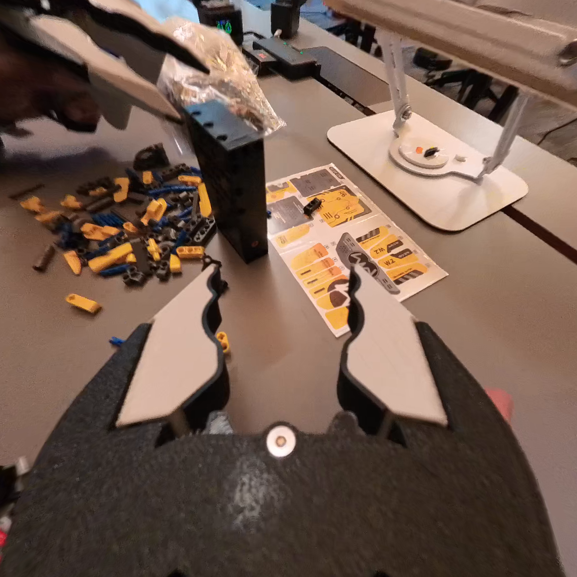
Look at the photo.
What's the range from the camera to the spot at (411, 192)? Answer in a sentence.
That's 280 mm.
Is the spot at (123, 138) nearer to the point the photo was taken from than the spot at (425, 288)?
no
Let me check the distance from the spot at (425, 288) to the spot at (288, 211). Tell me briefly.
Estimated: 154 mm.
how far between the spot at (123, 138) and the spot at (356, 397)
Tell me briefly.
Somewhere around 401 mm.
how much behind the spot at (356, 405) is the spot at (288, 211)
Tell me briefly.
Something like 187 mm.
